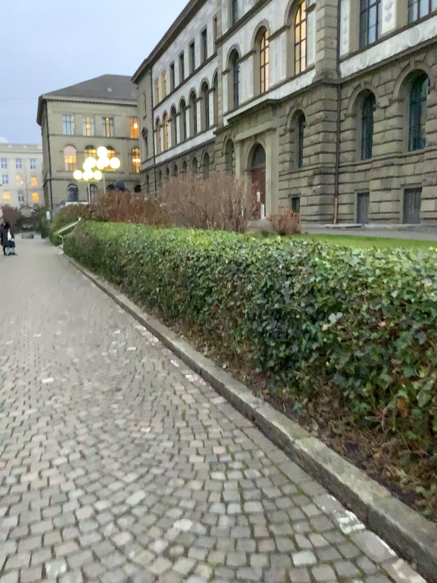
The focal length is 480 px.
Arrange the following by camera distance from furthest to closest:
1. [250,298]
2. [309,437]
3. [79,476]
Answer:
[250,298] > [309,437] > [79,476]

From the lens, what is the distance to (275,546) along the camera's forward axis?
2135 mm

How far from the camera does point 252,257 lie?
461cm

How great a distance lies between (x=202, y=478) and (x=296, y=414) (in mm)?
906

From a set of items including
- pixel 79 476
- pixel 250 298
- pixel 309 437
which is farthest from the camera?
pixel 250 298

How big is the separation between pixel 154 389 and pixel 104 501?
166 centimetres

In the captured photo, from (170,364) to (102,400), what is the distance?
108cm

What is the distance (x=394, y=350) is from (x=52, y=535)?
1962 mm

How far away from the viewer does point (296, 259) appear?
13.2 feet

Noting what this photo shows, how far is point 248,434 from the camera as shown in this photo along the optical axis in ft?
10.6

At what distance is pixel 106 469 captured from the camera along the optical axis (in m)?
2.81

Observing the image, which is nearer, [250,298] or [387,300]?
[387,300]

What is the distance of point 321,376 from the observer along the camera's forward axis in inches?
130

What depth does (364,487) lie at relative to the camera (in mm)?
2447

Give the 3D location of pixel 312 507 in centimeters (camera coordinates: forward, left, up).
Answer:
(240, -47, -111)

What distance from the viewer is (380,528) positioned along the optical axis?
2.17m

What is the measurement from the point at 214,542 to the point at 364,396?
1198mm

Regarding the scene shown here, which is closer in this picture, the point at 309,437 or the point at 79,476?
the point at 79,476

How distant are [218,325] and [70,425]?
1912 mm

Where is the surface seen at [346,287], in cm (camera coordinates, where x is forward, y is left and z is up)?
(317, -85, -1)

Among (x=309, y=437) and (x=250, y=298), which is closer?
(x=309, y=437)

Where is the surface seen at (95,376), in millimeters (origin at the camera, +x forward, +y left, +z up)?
(4508, 1142, -849)

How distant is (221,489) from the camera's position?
258 centimetres
